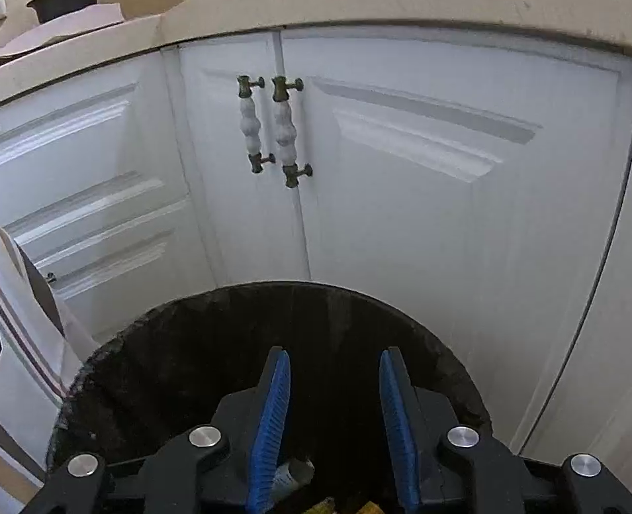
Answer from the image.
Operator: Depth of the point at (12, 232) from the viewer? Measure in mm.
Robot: 627mm
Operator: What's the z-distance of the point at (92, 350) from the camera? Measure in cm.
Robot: 51cm
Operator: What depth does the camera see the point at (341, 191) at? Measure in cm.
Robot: 39cm
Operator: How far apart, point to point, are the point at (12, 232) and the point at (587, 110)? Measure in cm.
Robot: 86cm
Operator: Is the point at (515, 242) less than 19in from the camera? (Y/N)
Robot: Y
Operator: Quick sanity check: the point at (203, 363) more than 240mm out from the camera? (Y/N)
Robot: Y
